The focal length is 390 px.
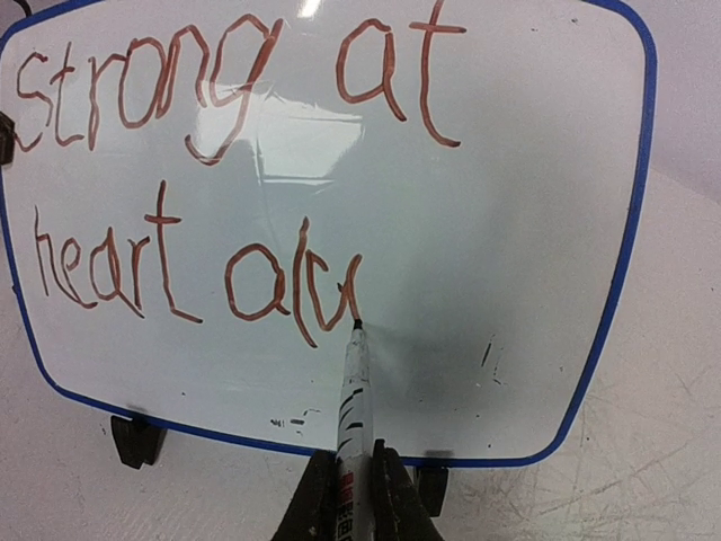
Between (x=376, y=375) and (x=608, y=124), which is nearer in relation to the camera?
(x=608, y=124)

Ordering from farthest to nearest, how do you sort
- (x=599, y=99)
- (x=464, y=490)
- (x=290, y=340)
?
1. (x=464, y=490)
2. (x=290, y=340)
3. (x=599, y=99)

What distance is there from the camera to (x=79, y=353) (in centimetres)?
17.1

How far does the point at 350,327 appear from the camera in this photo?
148mm

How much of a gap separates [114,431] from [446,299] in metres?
0.178

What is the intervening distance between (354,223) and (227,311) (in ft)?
0.208

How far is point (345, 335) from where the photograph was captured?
150mm

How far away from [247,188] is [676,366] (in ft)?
1.033

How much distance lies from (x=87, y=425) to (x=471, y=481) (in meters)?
0.236

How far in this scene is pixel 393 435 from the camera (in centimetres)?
16.6

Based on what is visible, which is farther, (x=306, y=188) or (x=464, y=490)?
(x=464, y=490)

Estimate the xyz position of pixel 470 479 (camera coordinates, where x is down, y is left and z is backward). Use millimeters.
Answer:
(112, -65, -185)

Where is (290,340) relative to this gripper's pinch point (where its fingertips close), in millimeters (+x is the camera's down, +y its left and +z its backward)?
(-24, 27, -59)

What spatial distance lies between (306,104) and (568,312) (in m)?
0.125

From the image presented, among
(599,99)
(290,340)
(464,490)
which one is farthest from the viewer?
(464,490)

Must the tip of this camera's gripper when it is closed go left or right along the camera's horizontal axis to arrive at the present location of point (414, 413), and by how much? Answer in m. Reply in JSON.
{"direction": "right", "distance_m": 0.025}

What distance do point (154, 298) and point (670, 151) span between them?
0.578 metres

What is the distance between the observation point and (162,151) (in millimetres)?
130

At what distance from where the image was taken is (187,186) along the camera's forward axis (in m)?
0.134

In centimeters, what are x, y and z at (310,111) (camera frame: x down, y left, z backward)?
(-5.4, 1.4, -12.1)

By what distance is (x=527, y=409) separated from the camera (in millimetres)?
155

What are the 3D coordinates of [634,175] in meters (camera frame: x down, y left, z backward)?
(-0.037, -0.105, -0.115)

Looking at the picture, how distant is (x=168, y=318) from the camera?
15.6cm

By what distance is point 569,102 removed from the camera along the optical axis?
11.0cm

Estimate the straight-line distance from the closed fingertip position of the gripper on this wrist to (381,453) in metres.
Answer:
0.010

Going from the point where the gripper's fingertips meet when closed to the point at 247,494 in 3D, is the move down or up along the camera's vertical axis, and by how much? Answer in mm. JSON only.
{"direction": "down", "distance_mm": 67}

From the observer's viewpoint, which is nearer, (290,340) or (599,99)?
(599,99)
